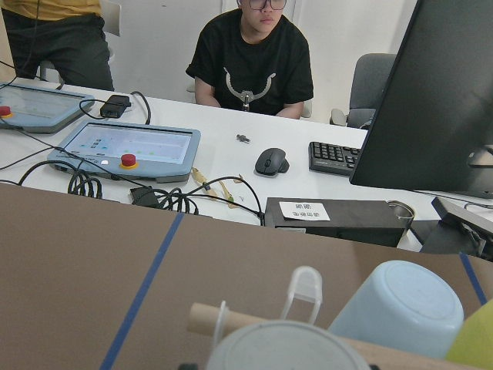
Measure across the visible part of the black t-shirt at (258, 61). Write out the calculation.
Actual size ≈ 48.1 cm
Opposite edges: (195, 53), (309, 69)
Apparent size = √((309 − 195)² + (69 − 53)²) = 115 px
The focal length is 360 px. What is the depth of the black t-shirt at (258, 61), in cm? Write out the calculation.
Depth = focal length × actual size ÷ apparent size = 360 × 48.1 ÷ 115 = 150.6 cm
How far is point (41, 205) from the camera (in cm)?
49.1
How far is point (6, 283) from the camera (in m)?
0.380
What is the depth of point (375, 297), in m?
0.218
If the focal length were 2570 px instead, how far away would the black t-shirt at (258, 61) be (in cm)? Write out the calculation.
Depth = focal length × actual size ÷ apparent size = 2570 × 48.1 ÷ 115 = 1074.9 cm
